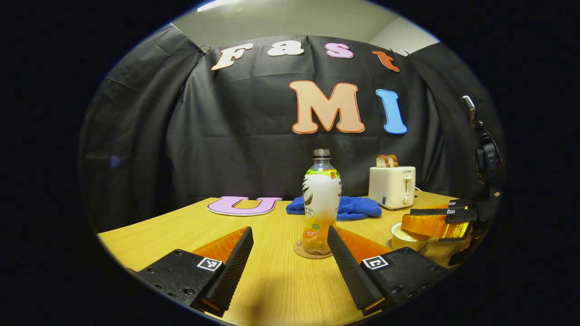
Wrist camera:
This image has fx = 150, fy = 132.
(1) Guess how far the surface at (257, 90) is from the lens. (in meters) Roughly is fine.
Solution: The surface at (257, 90) sits about 0.69 m away.
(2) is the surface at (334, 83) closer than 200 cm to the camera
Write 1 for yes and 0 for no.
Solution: 1
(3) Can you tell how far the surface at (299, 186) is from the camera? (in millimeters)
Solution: Looks like 728 mm.
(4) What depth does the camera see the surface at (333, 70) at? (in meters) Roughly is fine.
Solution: The camera is 0.65 m from the surface at (333, 70).
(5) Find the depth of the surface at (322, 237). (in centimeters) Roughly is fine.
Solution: Estimated at 23 cm.
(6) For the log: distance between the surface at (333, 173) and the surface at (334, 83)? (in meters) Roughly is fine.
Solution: Just about 0.69 m.
